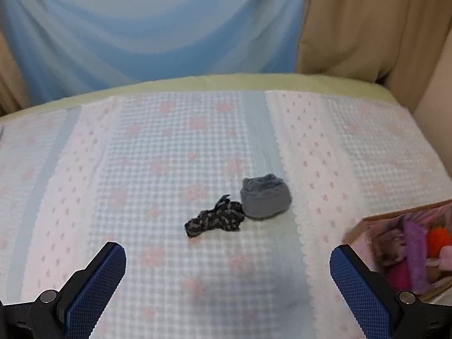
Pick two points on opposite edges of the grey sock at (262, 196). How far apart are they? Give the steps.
Real size ~ 9.1 cm
Edges: (241, 200), (289, 192)
Size in pixels = sqrt((289 - 241)**2 + (200 - 192)**2) = 49 px
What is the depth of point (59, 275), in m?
0.39
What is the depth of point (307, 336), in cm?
34.0
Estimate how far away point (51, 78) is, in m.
0.88
